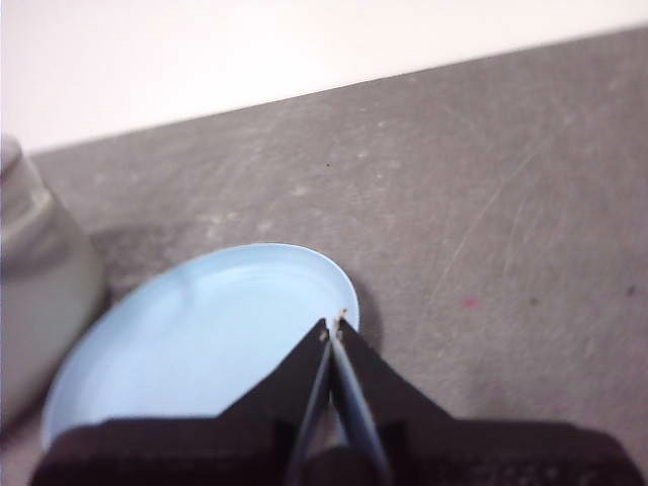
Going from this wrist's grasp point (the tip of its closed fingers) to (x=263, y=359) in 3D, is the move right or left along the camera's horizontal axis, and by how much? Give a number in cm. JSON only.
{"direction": "left", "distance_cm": 4.4}

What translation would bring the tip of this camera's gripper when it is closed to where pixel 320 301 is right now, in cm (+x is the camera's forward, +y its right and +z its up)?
(18.7, -0.8, -1.6)

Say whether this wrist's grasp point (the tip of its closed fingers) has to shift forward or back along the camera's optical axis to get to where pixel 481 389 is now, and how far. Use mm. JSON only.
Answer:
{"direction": "forward", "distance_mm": 107}

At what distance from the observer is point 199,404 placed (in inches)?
11.00

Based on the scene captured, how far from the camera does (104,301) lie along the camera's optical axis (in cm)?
36.9

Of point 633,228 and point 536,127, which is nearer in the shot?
point 633,228

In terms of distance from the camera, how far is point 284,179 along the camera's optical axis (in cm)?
51.2

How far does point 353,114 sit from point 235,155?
170 millimetres

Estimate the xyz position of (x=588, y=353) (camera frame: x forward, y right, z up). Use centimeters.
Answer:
(24.1, 13.5, -5.9)

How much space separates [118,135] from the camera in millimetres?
847

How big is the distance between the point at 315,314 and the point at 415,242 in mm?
101

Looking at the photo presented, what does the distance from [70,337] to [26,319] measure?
0.036 metres

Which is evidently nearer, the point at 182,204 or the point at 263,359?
the point at 263,359

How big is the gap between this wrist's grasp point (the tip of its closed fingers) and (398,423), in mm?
69

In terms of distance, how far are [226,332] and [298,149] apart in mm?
310

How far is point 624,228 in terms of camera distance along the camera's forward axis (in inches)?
12.15

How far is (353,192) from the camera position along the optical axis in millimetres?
446

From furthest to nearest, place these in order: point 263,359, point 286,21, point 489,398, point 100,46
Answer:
point 100,46 → point 286,21 → point 263,359 → point 489,398

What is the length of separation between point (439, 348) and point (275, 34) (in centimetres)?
61.5

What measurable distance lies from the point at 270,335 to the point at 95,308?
14.2 centimetres

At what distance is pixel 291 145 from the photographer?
1.935ft

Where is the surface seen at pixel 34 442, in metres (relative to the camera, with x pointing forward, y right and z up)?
(0.288, -0.188, -0.127)

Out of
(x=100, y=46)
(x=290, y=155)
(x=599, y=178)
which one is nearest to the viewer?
(x=599, y=178)

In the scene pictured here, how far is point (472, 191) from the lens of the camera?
0.392 m

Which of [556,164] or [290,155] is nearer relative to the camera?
[556,164]

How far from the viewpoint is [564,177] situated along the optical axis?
0.373 meters

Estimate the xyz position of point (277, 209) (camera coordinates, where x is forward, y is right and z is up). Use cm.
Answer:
(45.9, -5.5, 3.3)
